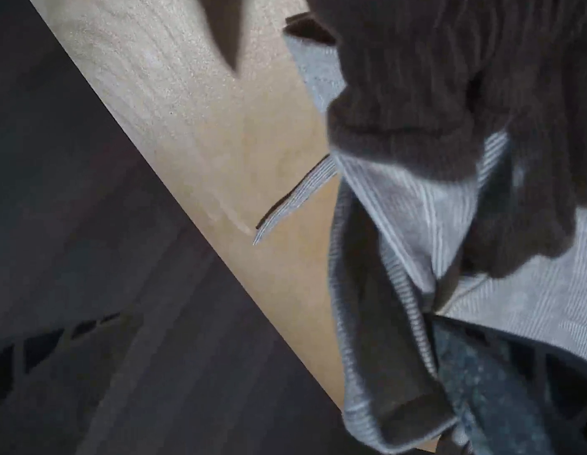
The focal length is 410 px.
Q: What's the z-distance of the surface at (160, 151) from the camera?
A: Somewhere near 244 millimetres.
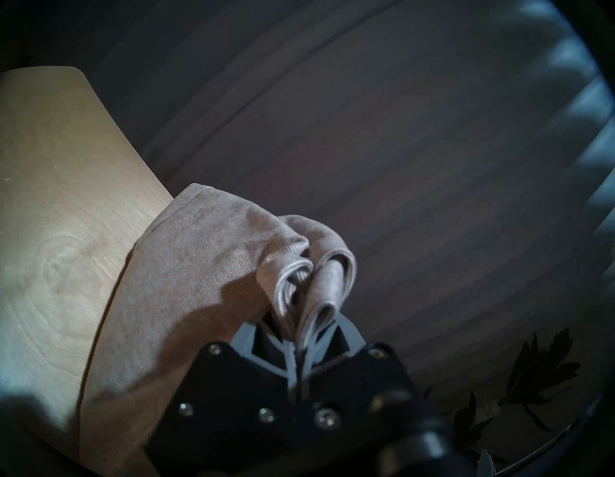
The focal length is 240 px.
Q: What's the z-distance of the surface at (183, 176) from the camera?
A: Somewhere near 855 millimetres.
